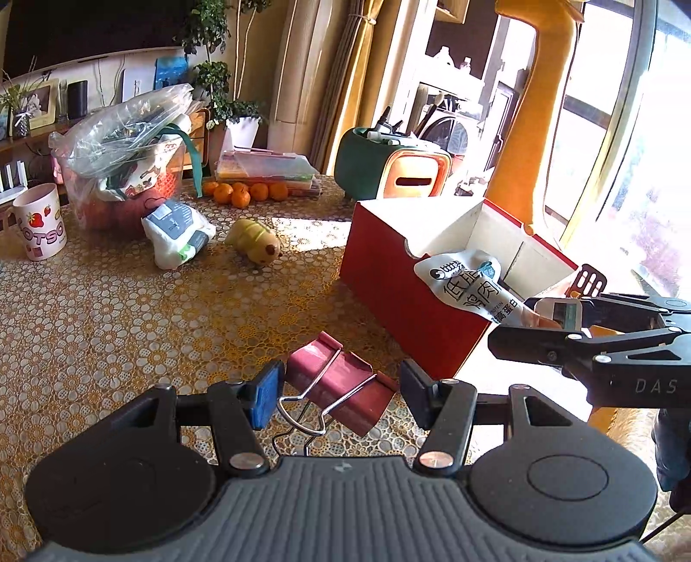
If this image were projected onto a thin screen and watched from in front of the screen, would the pink binder clip appear to the left or right of the tissue pack? Return JSON.
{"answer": "right"}
Loading items starting from the right side of the image, is the yellow toy loaded after or before the packet at <471, 285>? Return JSON.
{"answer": "after"}
If you listed the objects in the order a Hebrew reader scans a line, which comes last, the packet at <471, 285> or the tissue pack? Return JSON.
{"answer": "the tissue pack"}
Would the pink binder clip lead if the yellow toy and the pink binder clip got reeled in toward the camera together? Return JSON.
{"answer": "yes"}
Ranked by vertical place in the image, with rank 1 nearest the top edge, which of the yellow toy or the pink binder clip has the lower-numbered rank? Return JSON.
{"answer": "the yellow toy"}
Would a stick that only spans the distance from the camera to the pink binder clip be long enough to touch the tissue pack from the camera? Return JSON.
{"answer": "no"}
